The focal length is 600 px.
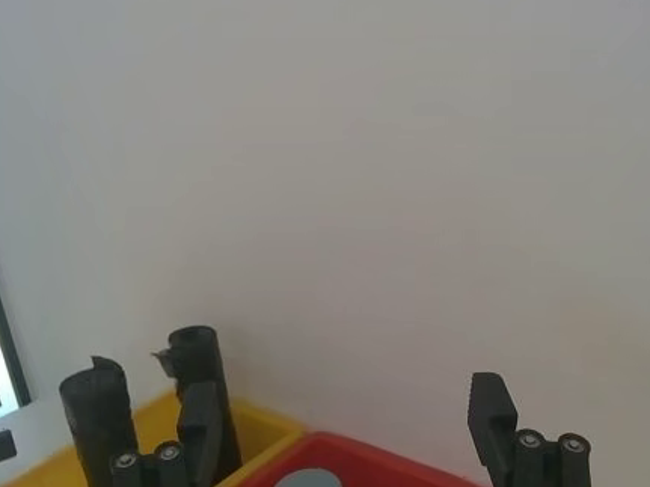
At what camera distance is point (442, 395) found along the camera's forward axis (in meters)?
0.41

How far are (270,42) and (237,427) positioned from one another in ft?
1.11

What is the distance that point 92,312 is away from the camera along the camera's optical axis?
717 millimetres

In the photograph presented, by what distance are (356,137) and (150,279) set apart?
31.2cm

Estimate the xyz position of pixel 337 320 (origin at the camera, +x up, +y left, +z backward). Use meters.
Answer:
(-0.060, -0.009, -0.459)

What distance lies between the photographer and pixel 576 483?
0.14m

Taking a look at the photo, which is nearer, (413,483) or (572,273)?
(572,273)

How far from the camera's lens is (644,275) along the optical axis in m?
0.30

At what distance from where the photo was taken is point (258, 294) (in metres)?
0.51

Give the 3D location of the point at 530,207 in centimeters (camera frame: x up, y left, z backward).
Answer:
(2.0, -11.6, -33.7)

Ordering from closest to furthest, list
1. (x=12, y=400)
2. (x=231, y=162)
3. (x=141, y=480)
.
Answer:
(x=141, y=480)
(x=231, y=162)
(x=12, y=400)

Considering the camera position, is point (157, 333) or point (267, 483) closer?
point (267, 483)

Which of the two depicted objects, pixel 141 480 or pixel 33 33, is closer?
pixel 141 480

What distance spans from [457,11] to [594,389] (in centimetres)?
22.9

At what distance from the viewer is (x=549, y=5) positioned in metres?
0.30

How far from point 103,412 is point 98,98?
0.32 meters

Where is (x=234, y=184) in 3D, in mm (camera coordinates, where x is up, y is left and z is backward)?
(48, 75, -492)

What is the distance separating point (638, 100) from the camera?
0.943 feet

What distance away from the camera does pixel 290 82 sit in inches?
16.78

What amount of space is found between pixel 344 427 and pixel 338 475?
39 mm

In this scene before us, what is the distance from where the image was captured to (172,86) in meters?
0.51

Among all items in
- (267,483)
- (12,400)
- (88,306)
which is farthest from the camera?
(12,400)

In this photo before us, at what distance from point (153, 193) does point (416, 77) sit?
1.001 ft
